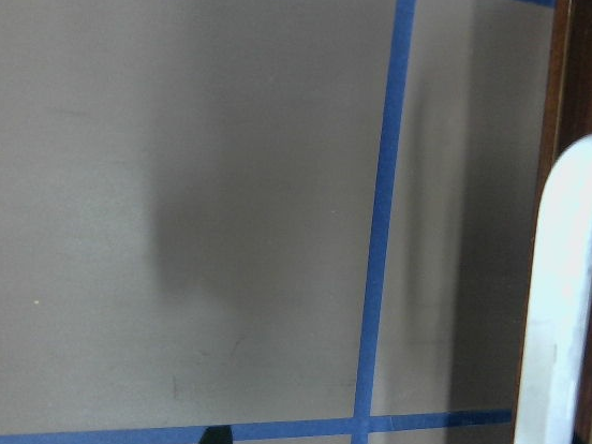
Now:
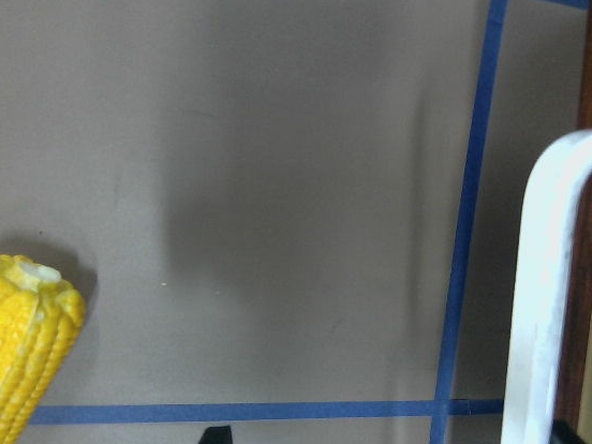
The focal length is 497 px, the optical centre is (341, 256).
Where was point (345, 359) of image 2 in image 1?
[252, 378]
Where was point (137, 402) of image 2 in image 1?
[15, 431]
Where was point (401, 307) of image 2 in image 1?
[312, 320]
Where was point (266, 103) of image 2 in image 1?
[146, 100]
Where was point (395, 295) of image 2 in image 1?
[304, 307]
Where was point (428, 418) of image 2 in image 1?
[347, 437]
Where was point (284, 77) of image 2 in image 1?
[166, 72]
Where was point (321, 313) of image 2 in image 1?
[221, 329]
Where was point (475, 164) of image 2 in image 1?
[389, 166]
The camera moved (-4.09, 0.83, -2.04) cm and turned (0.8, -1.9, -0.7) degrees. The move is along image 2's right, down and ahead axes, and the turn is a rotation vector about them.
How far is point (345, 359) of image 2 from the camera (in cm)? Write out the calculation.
In image 1: (252, 378)
Lens distortion: small
Corrected for the turn = (252, 378) rotated by (-0.8, 1.9, 0.7) degrees = (267, 384)
Parallax in x = 267 - 345 = -78 px
Pixels from centre = 267 - 341 = -74 px
Depth = (focal length · move right - pixels from centre · move ahead) / parallax = (497 · (-4.09) - (-74) · (-2.04)) / (-78) = (-2032.73 - 150.96) / (-78) = -2183.69 / (-78) = 28.0 cm
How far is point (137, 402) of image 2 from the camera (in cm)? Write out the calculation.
In image 1: (15, 431)
Lens distortion: small
Corrected for the turn = (15, 431) rotated by (-0.8, 1.9, 0.7) degrees = (34, 431)
Parallax in x = 34 - 137 = -103 px
Pixels from centre = 34 - 341 = -307 px
Depth = (focal length · move right - pixels from centre · move ahead) / parallax = (497 · (-4.09) - (-307) · (-2.04)) / (-103) = (-2032.73 - 626.28) / (-103) = -2659.01 / (-103) = 25.8 cm
